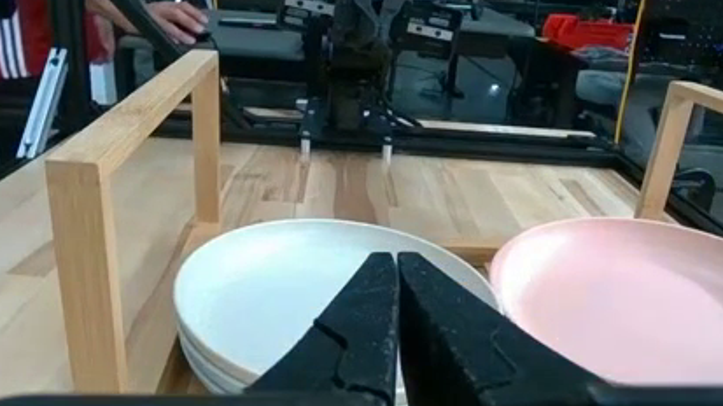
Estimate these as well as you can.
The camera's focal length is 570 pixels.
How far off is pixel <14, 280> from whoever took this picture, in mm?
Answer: 408 mm.
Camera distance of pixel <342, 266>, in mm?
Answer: 405 mm.
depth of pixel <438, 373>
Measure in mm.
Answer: 77 mm.
